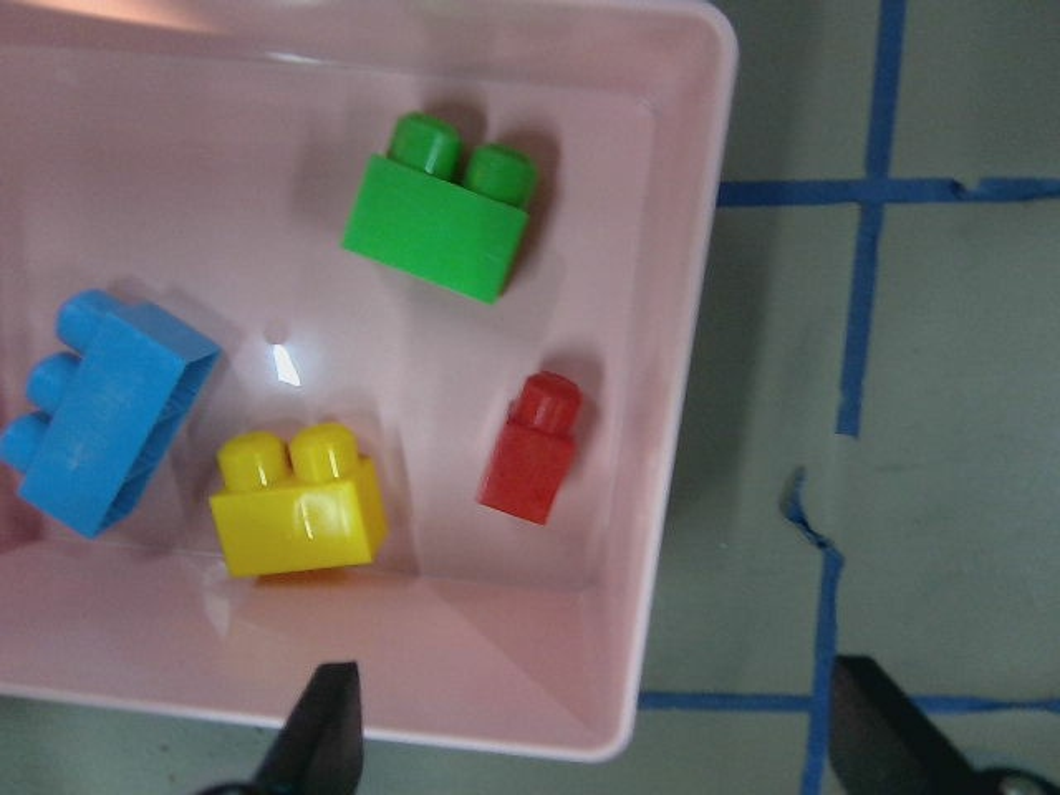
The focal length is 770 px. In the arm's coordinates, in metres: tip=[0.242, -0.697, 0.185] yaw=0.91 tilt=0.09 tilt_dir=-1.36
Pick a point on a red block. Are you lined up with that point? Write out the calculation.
Red block: at (532, 459)
Where the gripper would land: (587, 460)
Offset right in the image ≈ -0.023 m
Offset up in the image ≈ 0.008 m
Image right, in the arm's axes = (cos(yaw), sin(yaw)) = (cos(0.91), sin(0.91)) = (0.614, 0.790)
Image up, in the arm's axes = (-sin(yaw), cos(yaw)) = (-0.790, 0.614)
Move = offset right × image right + offset up × image up = -0.023 × (0.614, 0.790) + 0.008 × (-0.790, 0.614) = (-0.020, -0.013) m
New position = tip + move = (0.242, -0.697) + (-0.020, -0.013) = (0.222, -0.710) m
Distance to move = √((-0.020)² + (-0.013)²) = 0.024 m
Lined up (within 0.02 m)? 0.024 ≥ 0.02, so no
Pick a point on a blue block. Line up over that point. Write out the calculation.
Blue block: at (116, 401)
Where the gripper would land: (587, 460)
Offset right in the image ≈ -0.189 m
Offset up in the image ≈ 0.035 m
Image right, in the arm's axes = (cos(yaw), sin(yaw)) = (cos(0.91), sin(0.91)) = (0.614, 0.790)
Image up, in the arm's axes = (-sin(yaw), cos(yaw)) = (-0.790, 0.614)
Move = offset right × image right + offset up × image up = -0.189 × (0.614, 0.790) + 0.035 × (-0.790, 0.614) = (-0.144, -0.128) m
New position = tip + move = (0.242, -0.697) + (-0.144, -0.128) = (0.098, -0.825) m
Distance to move = √((-0.144)² + (-0.128)²) = 0.193 m
Already lined up (within 0.02 m)? 0.193 ≥ 0.02, so no
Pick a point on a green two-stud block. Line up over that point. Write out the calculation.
Green two-stud block: at (424, 224)
Where the gripper would land: (587, 460)
Offset right in the image ≈ -0.061 m
Offset up in the image ≈ 0.102 m
Image right, in the arm's axes = (cos(yaw), sin(yaw)) = (cos(0.91), sin(0.91)) = (0.614, 0.790)
Image up, in the arm's axes = (-sin(yaw), cos(yaw)) = (-0.790, 0.614)
Move = offset right × image right + offset up × image up = -0.061 × (0.614, 0.790) + 0.102 × (-0.790, 0.614) = (-0.118, 0.014) m
New position = tip + move = (0.242, -0.697) + (-0.118, 0.014) = (0.124, -0.683) m
Distance to move = √((-0.118)² + 0.014²) = 0.119 m
Already lined up (within 0.02 m)? 0.119 ≥ 0.02, so no
